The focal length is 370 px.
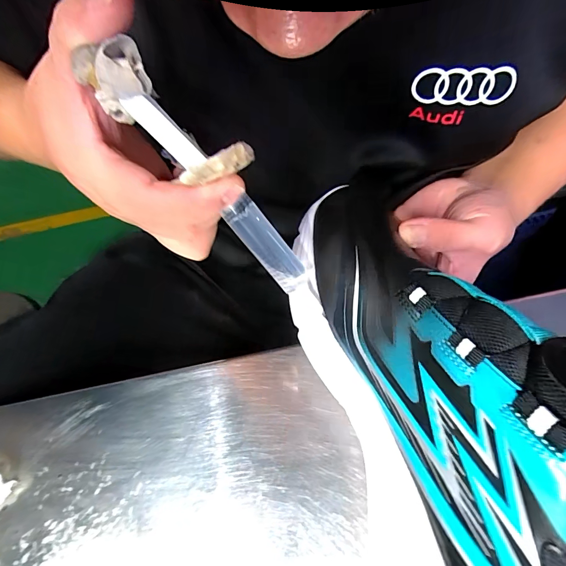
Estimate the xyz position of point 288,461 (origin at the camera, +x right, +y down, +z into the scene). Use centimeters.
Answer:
(0.4, 12.3, 25.2)

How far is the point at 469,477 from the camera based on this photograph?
0.14 metres

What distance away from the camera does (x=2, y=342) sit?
0.35 m

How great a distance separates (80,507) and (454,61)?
359mm

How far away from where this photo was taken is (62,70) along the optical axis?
15.5 centimetres

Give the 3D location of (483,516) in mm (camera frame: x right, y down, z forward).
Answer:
(77, 91, 142)

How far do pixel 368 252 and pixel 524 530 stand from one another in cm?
13.1

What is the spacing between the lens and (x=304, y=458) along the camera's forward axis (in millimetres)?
252

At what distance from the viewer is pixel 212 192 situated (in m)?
0.15

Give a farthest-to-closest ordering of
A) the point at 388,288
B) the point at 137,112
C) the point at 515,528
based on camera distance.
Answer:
the point at 388,288
the point at 137,112
the point at 515,528

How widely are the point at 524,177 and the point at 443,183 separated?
5.7 cm

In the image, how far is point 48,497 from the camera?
24.8 cm

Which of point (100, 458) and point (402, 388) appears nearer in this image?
point (402, 388)

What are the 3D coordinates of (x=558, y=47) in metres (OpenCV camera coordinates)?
(0.156, -0.134, 0.208)

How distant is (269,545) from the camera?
0.23 m

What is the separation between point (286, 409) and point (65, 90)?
230 millimetres

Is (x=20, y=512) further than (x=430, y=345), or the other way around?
(x=20, y=512)

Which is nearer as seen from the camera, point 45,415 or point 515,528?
point 515,528

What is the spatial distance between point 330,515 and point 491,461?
0.13m

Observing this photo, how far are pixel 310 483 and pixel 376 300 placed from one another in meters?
0.14

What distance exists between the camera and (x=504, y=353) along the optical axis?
0.15 meters

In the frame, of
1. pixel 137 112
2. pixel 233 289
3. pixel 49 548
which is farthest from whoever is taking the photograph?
pixel 233 289

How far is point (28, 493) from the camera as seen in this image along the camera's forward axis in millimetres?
248
